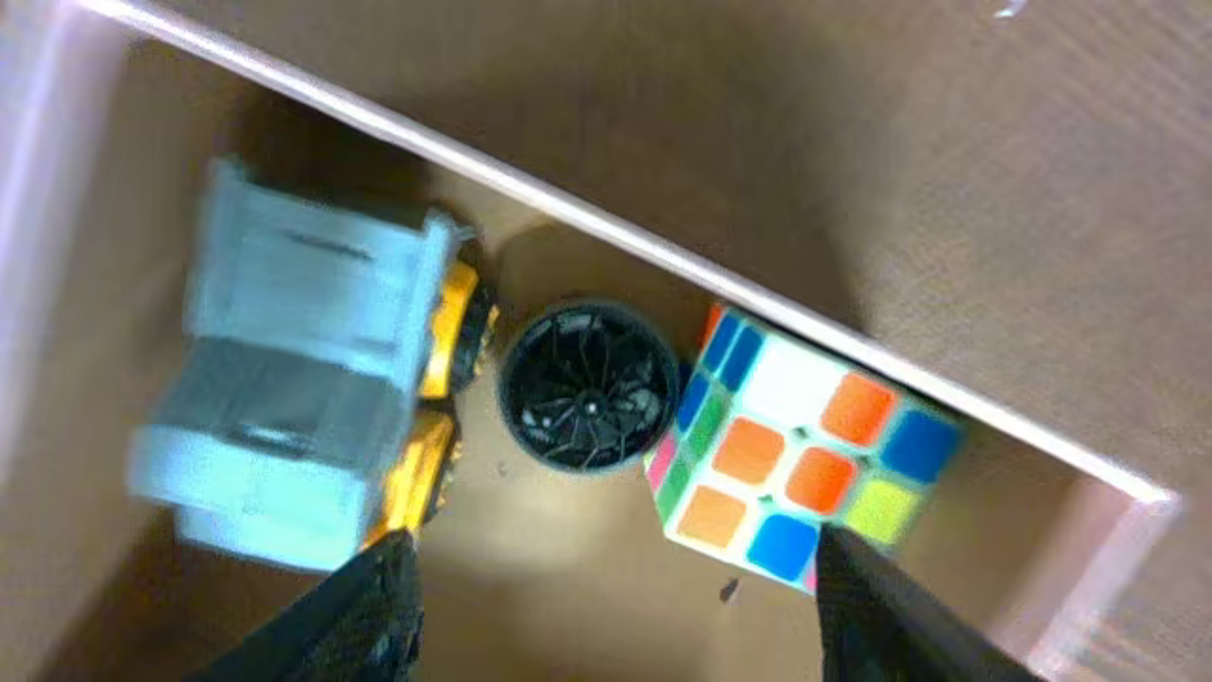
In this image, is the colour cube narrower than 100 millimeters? Yes.
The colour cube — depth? 148 millimeters.
